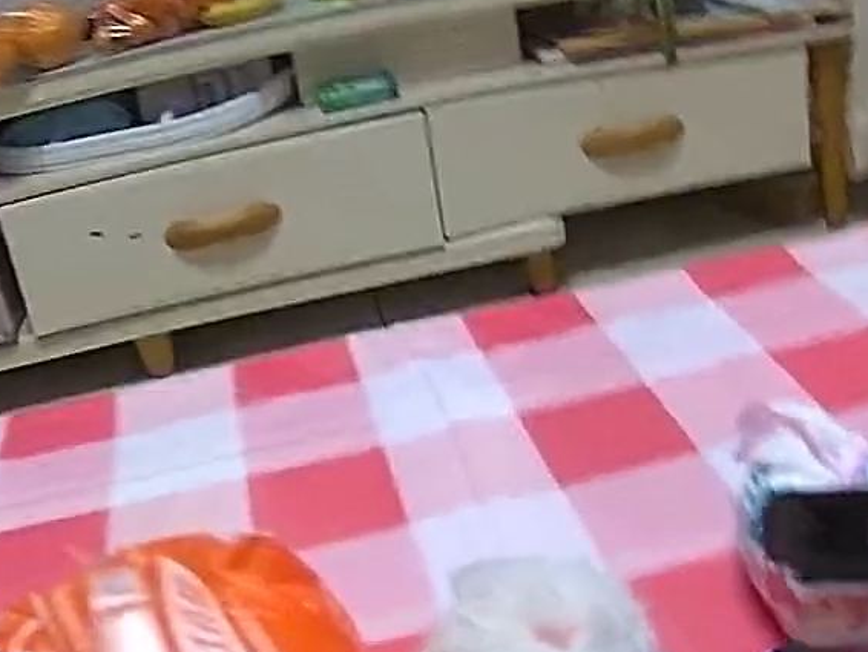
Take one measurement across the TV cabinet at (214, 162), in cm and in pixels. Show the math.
True span ≈ 34.4 cm
Edge pixels: (187, 35), (247, 314)
Span in pixels = √((247 - 187)² + (314 - 35)²) = 285 px
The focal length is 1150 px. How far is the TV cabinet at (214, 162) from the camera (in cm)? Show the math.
Depth = focal length · true span / span in pixels = 1150 · 34.4 / 285 = 138.8 cm
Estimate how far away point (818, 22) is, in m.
1.37
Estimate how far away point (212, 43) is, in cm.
126.7
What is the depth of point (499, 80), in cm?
134.2
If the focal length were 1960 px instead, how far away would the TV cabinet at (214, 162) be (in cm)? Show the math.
Depth = focal length · true span / span in pixels = 1960 · 34.4 / 285 = 236.6 cm
